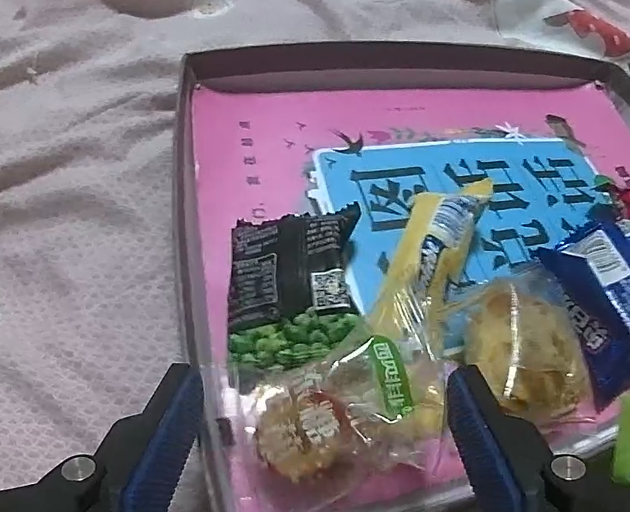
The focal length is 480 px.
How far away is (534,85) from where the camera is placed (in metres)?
0.284

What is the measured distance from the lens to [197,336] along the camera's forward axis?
6.08 inches

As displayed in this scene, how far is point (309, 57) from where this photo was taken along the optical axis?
0.249m

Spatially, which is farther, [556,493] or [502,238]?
[502,238]

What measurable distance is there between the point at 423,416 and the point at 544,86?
259 millimetres

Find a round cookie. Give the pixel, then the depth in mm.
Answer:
(527,347), 144 mm

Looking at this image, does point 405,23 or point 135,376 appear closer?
point 135,376

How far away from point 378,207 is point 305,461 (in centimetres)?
12.6

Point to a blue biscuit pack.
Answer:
[628, 295]

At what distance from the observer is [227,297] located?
180 mm

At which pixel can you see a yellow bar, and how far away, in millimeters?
[426,254], 169 millimeters

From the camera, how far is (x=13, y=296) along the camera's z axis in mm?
176

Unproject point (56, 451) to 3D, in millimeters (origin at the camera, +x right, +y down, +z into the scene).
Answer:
(-88, 66, 135)

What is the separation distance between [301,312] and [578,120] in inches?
9.53

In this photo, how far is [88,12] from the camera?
0.923ft

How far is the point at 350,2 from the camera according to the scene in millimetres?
317

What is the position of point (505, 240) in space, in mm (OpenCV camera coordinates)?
(88, -7, 209)

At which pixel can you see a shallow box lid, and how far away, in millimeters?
[401, 60], 262 millimeters

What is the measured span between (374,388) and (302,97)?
7.10 inches

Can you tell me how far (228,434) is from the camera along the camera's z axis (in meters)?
0.148
